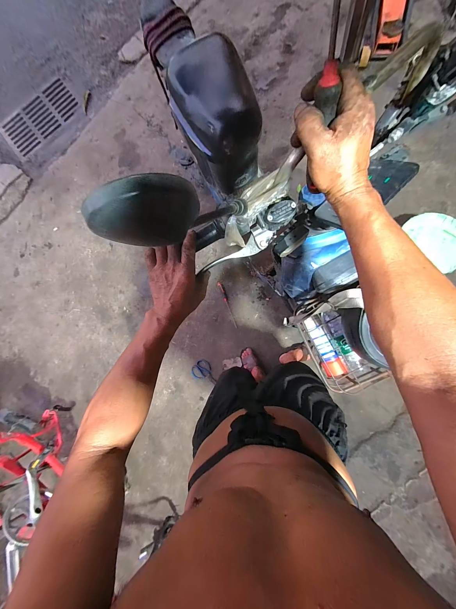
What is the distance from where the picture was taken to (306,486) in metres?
0.268

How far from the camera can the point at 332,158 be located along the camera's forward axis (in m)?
0.233

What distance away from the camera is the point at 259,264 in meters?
1.084

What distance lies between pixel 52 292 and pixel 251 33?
2.305 meters

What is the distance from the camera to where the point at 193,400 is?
1.347m

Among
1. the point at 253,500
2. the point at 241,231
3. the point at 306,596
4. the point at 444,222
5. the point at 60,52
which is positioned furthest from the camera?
the point at 60,52

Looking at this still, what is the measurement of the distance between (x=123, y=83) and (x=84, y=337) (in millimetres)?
1953

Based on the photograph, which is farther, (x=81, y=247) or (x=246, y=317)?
(x=81, y=247)

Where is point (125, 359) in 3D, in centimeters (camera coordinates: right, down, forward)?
(-15.3, 8.2, 33.0)

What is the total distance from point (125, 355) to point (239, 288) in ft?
3.602

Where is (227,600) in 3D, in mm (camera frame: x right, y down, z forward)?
(-1, 215, 160)

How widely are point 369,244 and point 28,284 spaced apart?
227.7 centimetres

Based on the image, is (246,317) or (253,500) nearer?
(253,500)

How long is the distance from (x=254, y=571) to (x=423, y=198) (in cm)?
172.5

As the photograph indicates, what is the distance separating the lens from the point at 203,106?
70.0 cm

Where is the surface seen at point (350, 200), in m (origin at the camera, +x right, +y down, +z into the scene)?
(0.138, -0.116, 0.247)

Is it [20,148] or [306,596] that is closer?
[306,596]

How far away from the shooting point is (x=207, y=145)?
2.610 feet

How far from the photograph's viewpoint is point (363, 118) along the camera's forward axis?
215 millimetres

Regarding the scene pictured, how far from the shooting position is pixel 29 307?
1.764 m

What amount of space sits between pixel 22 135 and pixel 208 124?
7.318 feet

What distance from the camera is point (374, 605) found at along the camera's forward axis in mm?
151

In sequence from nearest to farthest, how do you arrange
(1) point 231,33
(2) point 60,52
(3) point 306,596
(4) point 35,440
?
(3) point 306,596 → (4) point 35,440 → (1) point 231,33 → (2) point 60,52
